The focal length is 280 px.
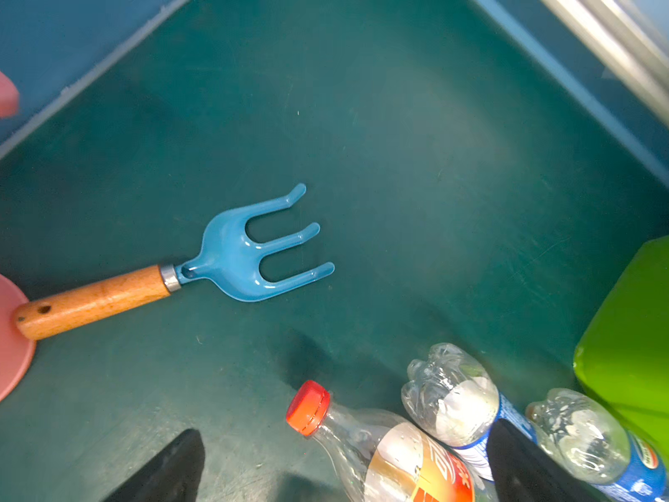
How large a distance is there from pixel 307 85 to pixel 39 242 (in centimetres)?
23.7

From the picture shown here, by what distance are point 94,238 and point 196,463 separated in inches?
7.43

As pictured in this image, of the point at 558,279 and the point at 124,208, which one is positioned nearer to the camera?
the point at 124,208

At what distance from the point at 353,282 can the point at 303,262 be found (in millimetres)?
47

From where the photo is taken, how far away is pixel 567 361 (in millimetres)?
278

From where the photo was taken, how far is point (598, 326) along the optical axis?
11.24 inches

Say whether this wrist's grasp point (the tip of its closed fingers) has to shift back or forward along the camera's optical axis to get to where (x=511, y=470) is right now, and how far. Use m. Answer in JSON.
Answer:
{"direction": "back", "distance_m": 0.019}

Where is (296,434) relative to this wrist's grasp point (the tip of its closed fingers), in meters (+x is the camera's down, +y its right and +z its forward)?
(0.072, -0.030, 0.116)

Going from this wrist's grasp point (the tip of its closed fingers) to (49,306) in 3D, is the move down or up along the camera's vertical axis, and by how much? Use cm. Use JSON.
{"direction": "up", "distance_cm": 2.7}

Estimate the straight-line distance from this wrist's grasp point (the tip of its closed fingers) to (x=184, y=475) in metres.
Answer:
0.047

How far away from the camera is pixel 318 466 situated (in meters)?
0.204

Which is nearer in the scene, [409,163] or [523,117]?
[409,163]

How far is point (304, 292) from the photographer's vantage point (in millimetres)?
231

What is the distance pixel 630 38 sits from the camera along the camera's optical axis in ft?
0.896

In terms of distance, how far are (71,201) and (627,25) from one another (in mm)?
489

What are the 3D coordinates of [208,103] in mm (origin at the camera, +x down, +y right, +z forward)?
(-114, -105, 249)

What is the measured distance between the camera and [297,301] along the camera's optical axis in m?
0.228

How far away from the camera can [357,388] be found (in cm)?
22.4

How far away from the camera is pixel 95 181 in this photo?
21.5cm

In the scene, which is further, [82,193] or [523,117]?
[523,117]

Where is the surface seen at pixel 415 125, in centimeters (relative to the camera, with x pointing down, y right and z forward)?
(-11.8, 8.4, 29.5)

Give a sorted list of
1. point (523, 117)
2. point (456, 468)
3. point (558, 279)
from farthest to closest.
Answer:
point (523, 117), point (558, 279), point (456, 468)

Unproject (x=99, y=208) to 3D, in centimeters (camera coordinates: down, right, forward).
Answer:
(-2.8, -17.0, 21.1)

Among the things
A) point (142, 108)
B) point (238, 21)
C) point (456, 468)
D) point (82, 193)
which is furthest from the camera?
point (238, 21)

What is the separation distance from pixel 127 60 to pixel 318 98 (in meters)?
0.154

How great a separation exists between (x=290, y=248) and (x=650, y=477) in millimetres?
332

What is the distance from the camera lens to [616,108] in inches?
13.82
